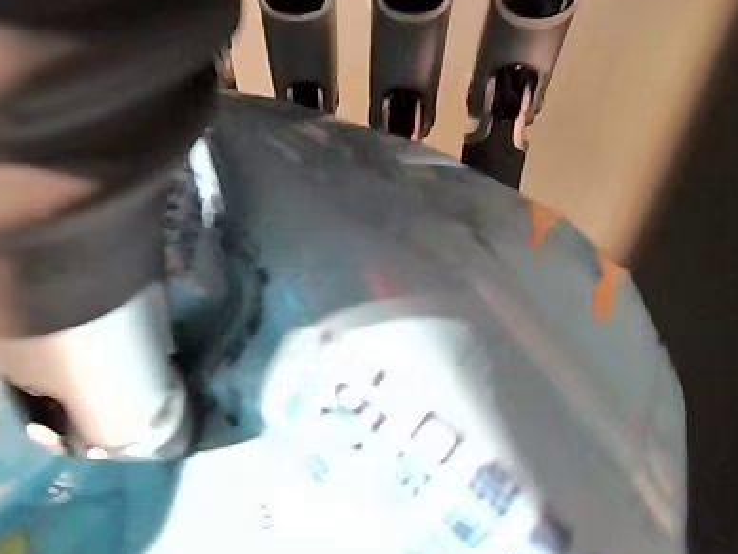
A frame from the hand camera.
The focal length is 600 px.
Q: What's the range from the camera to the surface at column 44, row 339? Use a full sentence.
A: The surface at column 44, row 339 lies at roughly 58mm from the camera.
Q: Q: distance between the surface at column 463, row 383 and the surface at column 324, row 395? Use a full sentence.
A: distance from the surface at column 463, row 383 to the surface at column 324, row 395 is roughly 16mm
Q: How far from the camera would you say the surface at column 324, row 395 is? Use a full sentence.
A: The camera is separated from the surface at column 324, row 395 by 72mm.
